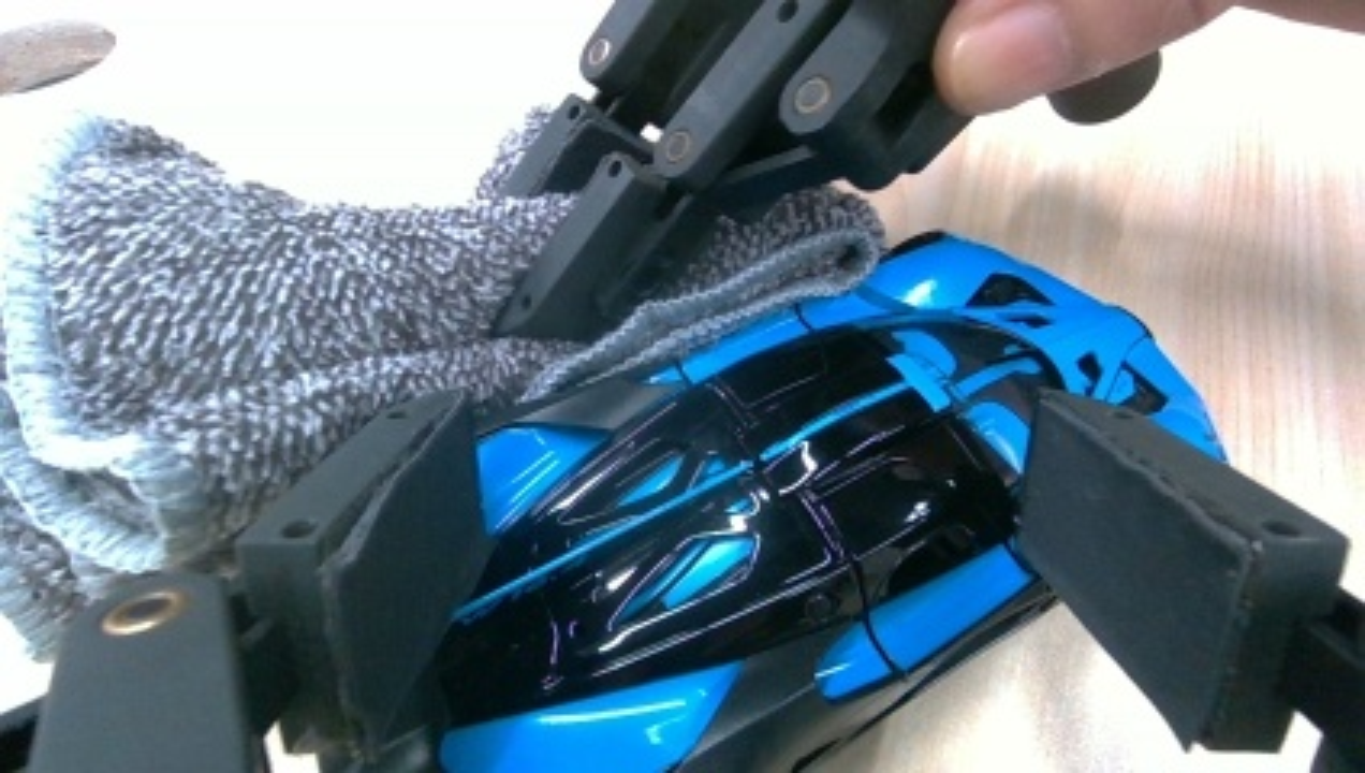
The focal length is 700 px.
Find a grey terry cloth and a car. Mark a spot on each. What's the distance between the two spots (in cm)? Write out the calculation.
Grey terry cloth: pixel (230, 314), depth ≈ 9.7 cm
Car: pixel (754, 568), depth ≈ 9.2 cm
Offset across the image ≈ 8.0 cm
Depth offset = 9.7 − 9.2 = 0.5 cm
Distance = √(offset across the image² + depth offset²) = √(8.0² + 0.5²) = 8.0 cm
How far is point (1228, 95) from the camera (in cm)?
22.1
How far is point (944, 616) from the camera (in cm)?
9.6
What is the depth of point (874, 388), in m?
0.109
